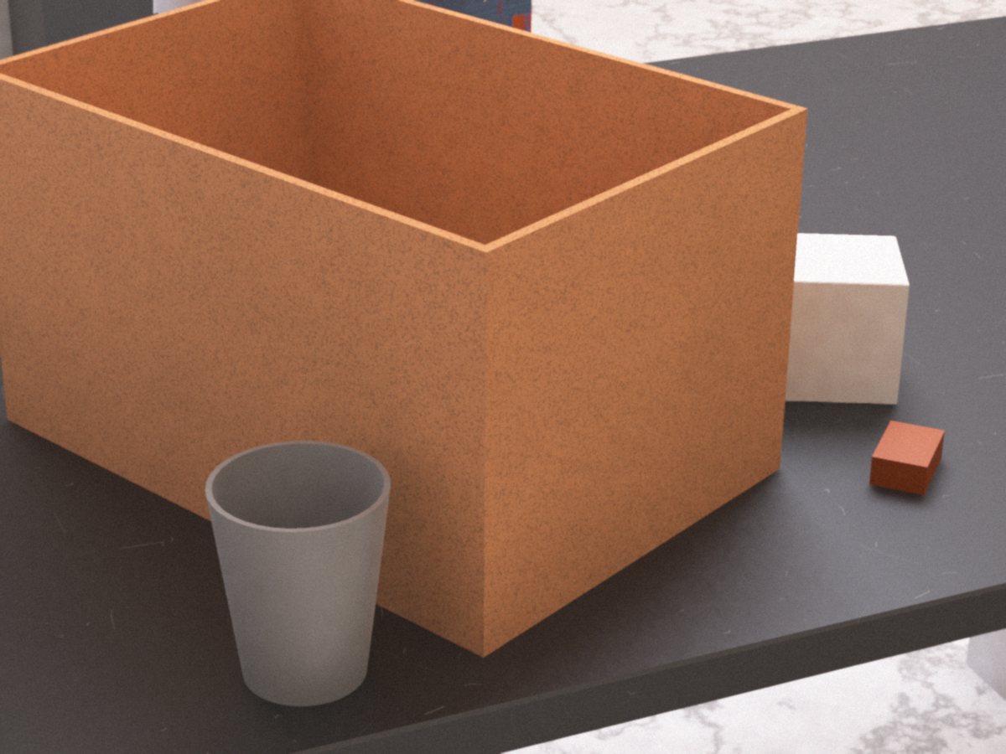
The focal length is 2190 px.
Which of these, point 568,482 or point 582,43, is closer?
point 568,482

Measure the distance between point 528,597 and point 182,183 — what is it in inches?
10.88

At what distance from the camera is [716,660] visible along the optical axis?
43.19 inches

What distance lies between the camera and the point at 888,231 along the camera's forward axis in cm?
158.4

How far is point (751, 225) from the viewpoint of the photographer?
45.70 inches

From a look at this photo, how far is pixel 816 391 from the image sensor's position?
1.34 m

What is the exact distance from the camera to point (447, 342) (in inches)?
40.53

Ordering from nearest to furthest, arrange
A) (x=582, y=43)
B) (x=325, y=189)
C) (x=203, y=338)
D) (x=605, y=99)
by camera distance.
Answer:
(x=325, y=189), (x=203, y=338), (x=605, y=99), (x=582, y=43)

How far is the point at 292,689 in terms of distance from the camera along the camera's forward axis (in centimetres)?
104.6

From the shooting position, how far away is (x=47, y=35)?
360.3cm

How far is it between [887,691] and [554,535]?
4.433 feet

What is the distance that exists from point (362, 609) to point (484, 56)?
1.327ft

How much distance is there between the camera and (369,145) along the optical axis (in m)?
1.40

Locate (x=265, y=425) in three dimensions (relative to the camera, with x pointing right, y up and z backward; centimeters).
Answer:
(-12.4, -2.5, -114.5)

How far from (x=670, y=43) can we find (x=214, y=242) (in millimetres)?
3340

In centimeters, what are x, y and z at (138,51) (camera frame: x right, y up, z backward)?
(-21.5, 19.3, -129.4)

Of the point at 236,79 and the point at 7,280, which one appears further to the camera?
the point at 236,79
